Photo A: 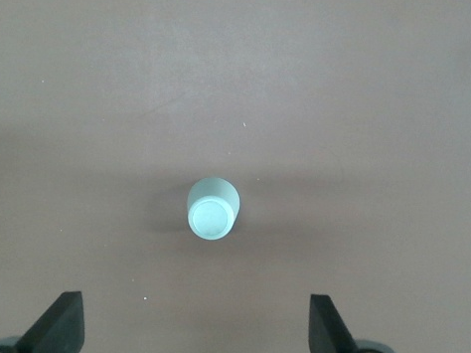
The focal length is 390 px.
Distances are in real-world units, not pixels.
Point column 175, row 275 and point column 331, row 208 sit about twenty-five centimetres from each other.
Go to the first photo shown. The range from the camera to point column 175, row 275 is fifty-seven centimetres.
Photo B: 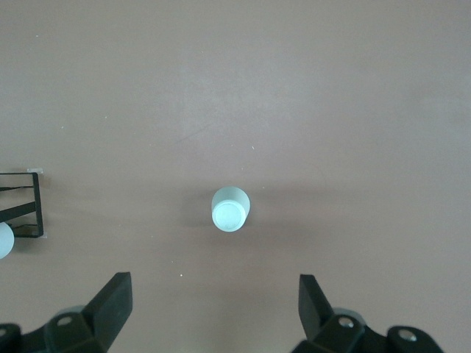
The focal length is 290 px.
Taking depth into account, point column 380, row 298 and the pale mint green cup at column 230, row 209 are thirty-eight centimetres apart.
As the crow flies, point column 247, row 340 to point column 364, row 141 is forty-seven centimetres.
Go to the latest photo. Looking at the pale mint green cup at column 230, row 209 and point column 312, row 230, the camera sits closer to the pale mint green cup at column 230, row 209.
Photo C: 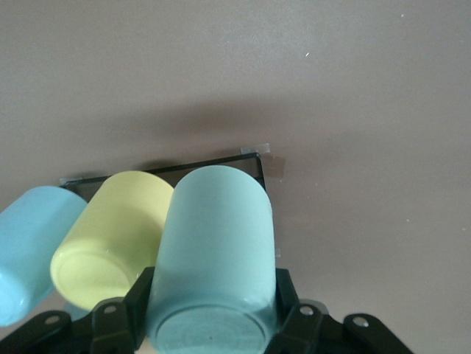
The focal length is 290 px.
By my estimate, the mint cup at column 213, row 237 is thirteen centimetres from the camera.
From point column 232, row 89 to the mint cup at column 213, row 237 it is nineteen centimetres.
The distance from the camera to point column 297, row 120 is twenty-nine centimetres.
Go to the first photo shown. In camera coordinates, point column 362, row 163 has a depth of fifty-five centimetres.
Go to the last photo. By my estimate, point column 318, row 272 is thirty-five centimetres from the camera.
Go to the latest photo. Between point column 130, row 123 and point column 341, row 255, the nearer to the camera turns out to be point column 130, row 123.
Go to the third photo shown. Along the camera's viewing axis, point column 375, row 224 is thirty-three centimetres out.
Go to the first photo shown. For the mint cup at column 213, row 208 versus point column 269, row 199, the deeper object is point column 269, row 199.
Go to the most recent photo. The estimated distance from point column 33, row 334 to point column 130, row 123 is twenty-three centimetres.
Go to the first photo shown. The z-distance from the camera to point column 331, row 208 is fifty-six centimetres.
